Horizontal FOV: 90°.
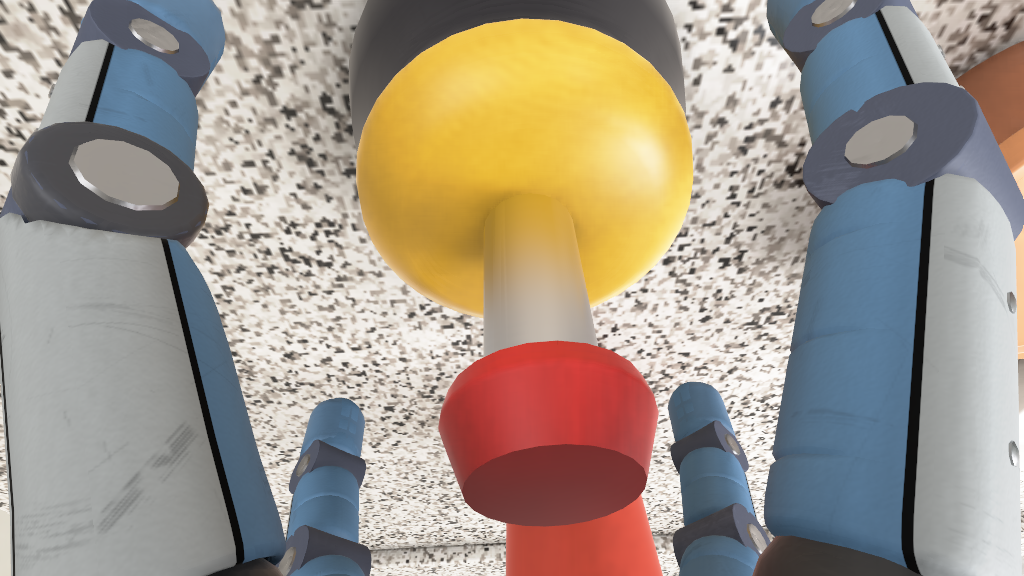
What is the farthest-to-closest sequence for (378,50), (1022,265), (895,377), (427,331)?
(427,331), (1022,265), (378,50), (895,377)

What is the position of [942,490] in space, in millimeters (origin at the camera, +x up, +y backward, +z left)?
(-16, -40, -33)

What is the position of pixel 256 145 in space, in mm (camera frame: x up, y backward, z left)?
(47, -171, 85)

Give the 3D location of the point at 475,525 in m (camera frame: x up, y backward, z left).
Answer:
(-0.186, -0.403, 0.029)

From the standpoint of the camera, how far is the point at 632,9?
11.6cm

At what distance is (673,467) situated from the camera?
1.137 ft

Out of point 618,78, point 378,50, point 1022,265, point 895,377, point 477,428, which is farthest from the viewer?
point 1022,265

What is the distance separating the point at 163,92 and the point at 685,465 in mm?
147

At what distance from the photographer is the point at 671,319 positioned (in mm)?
241

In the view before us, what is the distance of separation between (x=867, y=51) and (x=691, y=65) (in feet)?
0.316

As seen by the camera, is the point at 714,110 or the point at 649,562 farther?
the point at 649,562

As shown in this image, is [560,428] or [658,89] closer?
[560,428]

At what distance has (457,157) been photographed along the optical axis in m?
0.101

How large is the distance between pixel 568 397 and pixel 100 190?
58 millimetres

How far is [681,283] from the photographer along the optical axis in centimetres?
22.4

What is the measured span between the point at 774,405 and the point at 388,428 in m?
0.224

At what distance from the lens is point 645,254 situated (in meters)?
0.122

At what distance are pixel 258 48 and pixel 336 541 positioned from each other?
0.138 meters

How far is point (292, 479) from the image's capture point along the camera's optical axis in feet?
0.503

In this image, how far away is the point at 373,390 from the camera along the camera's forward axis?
271mm

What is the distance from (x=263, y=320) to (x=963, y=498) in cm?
24.0

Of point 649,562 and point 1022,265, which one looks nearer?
point 1022,265

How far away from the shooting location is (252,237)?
7.78 inches
